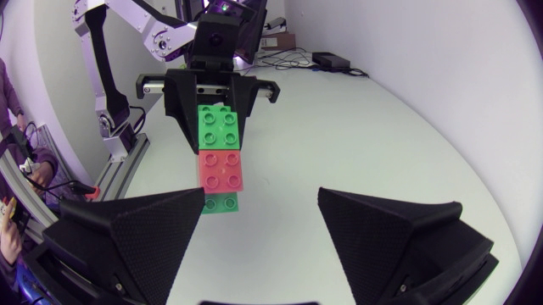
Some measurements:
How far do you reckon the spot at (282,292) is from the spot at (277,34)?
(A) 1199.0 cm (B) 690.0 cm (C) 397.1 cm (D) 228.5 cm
D
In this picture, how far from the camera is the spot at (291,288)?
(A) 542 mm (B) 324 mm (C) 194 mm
C
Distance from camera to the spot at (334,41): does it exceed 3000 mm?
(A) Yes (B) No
B
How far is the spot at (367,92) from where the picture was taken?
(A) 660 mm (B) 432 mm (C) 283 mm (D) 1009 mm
A
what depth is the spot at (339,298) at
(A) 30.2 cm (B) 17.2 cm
B
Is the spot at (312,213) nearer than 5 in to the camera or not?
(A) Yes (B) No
B
